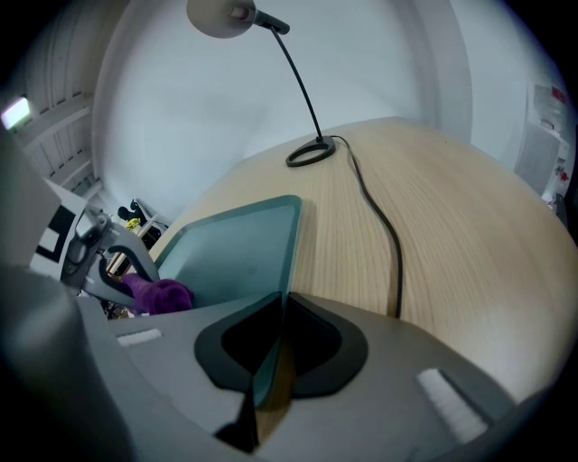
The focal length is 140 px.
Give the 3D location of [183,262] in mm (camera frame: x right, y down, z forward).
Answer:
(-190, 59, 205)

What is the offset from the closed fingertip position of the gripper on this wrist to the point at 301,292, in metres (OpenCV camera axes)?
(0.017, 0.001, 0.002)

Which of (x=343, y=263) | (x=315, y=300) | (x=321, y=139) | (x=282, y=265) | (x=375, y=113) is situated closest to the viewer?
(x=315, y=300)

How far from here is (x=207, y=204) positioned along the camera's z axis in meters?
0.414

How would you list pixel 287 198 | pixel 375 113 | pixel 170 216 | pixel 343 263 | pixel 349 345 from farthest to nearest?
pixel 170 216 → pixel 375 113 → pixel 287 198 → pixel 343 263 → pixel 349 345

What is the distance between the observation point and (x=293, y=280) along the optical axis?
12.1 centimetres

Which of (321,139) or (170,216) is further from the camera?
(170,216)

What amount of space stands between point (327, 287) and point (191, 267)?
20.6 centimetres

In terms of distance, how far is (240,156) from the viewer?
32.30 inches

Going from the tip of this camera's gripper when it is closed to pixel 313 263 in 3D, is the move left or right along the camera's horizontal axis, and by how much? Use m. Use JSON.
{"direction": "right", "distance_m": 0.029}

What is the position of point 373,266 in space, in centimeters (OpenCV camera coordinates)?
(6.8, 3.1, 9.9)

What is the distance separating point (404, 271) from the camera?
84 mm

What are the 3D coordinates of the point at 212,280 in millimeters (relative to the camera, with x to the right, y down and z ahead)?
(-97, 65, 153)

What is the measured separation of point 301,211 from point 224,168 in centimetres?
97.0

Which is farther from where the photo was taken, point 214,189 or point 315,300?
point 214,189

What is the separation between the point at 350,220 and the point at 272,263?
0.319 feet

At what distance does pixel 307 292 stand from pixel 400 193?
15.9 centimetres

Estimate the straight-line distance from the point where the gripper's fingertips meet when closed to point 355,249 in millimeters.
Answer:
76

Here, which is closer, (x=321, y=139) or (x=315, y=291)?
(x=315, y=291)

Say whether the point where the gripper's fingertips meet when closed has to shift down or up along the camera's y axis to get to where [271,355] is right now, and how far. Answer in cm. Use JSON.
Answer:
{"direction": "down", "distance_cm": 5.4}

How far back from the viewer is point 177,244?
267mm

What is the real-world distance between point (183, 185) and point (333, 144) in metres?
1.340

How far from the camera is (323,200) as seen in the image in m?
0.187

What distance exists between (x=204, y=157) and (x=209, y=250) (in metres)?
1.008

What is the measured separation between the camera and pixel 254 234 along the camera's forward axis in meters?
0.188

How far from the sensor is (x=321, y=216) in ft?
0.545

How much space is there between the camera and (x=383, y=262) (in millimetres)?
97
